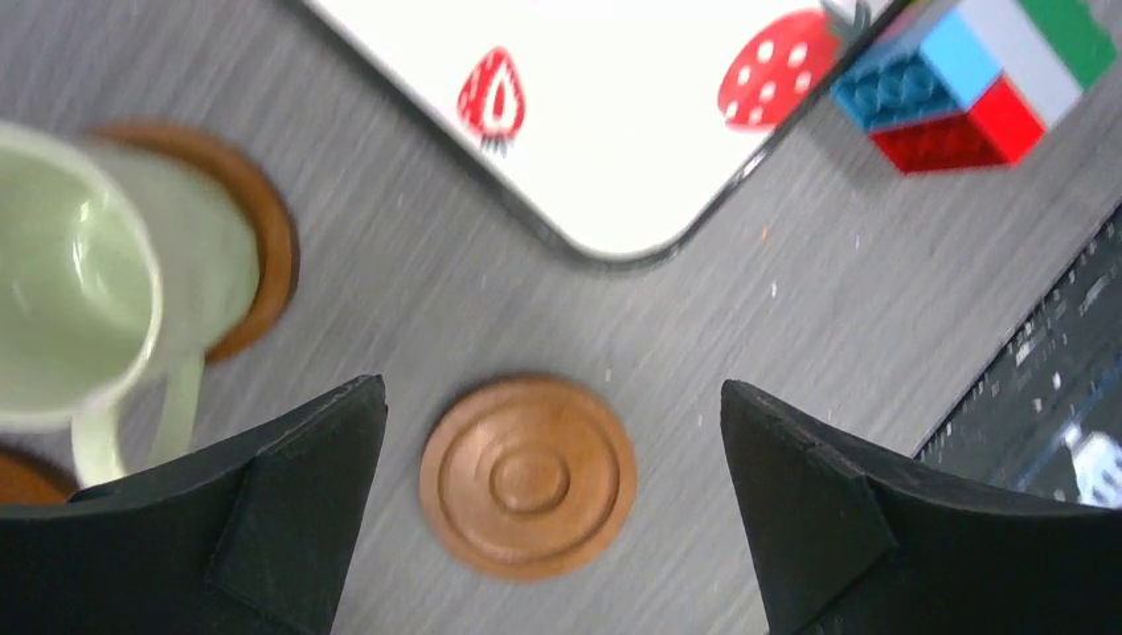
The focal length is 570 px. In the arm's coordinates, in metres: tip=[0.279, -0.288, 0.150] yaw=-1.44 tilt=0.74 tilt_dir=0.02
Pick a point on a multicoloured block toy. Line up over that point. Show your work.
Multicoloured block toy: pixel (978, 80)
Going straight down, the gripper lands at: (528, 319)
Offset right in the picture: about 0.170 m
Offset up in the picture: about 0.100 m
Picture right, in the arm's axes = (cos(yaw), sin(yaw)) = (cos(-1.44), sin(-1.44)) = (0.130, -0.991)
Picture up, in the arm's axes = (-sin(yaw), cos(yaw)) = (0.991, 0.130)
Move = offset right * picture right + offset up * picture up = 0.170 * (0.130, -0.991) + 0.100 * (0.991, 0.130) = (0.121, -0.155) m
New position = tip + move = (0.279, -0.288) + (0.121, -0.155) = (0.400, -0.443) m
Length of the move = sqrt(0.121^2 + (-0.155)^2) = 0.197 m
Lined up before the move (within 0.02 m)? 0.197 >= 0.02, so no
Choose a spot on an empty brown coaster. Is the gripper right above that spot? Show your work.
Empty brown coaster: pixel (527, 478)
Going straight down, the gripper lands at: (528, 319)
Offset right in the picture: about -0.001 m
Offset up in the picture: about -0.079 m
Picture right, in the arm's axes = (cos(yaw), sin(yaw)) = (cos(-1.44), sin(-1.44)) = (0.130, -0.991)
Picture up, in the arm's axes = (-sin(yaw), cos(yaw)) = (0.991, 0.130)
Move = offset right * picture right + offset up * picture up = -0.001 * (0.130, -0.991) + (-0.079) * (0.991, 0.130) = (-0.078, -0.009) m
New position = tip + move = (0.279, -0.288) + (-0.078, -0.009) = (0.201, -0.297) m
Length of the move = sqrt((-0.078)^2 + (-0.009)^2) = 0.079 m
Lined up (within 0.02 m)? 0.079 >= 0.02, so no
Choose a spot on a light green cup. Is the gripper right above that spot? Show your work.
Light green cup: pixel (78, 319)
Going straight down, the gripper lands at: (528, 319)
Offset right in the picture: about -0.180 m
Offset up in the picture: about 0.009 m
Picture right, in the arm's axes = (cos(yaw), sin(yaw)) = (cos(-1.44), sin(-1.44)) = (0.130, -0.991)
Picture up, in the arm's axes = (-sin(yaw), cos(yaw)) = (0.991, 0.130)
Move = offset right * picture right + offset up * picture up = -0.180 * (0.130, -0.991) + 0.009 * (0.991, 0.130) = (-0.014, 0.180) m
New position = tip + move = (0.279, -0.288) + (-0.014, 0.180) = (0.265, -0.108) m
Length of the move = sqrt((-0.014)^2 + 0.180^2) = 0.181 m
Lined up (within 0.02 m)? 0.181 >= 0.02, so no
